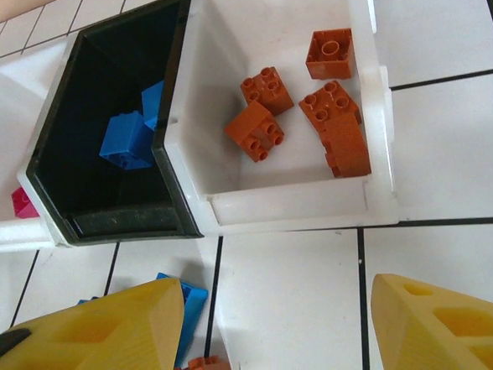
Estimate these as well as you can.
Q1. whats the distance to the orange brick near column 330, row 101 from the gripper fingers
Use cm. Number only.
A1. 16.3

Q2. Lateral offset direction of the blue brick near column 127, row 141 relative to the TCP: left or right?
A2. left

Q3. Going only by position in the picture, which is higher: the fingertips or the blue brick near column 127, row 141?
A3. The blue brick near column 127, row 141

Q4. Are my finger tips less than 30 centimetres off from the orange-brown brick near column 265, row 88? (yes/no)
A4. Yes

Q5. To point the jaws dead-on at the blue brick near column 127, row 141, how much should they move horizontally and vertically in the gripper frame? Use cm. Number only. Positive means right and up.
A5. -11.9, -2.7

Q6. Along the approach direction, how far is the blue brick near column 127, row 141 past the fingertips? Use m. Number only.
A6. 0.189

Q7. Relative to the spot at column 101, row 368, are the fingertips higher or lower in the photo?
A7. Higher

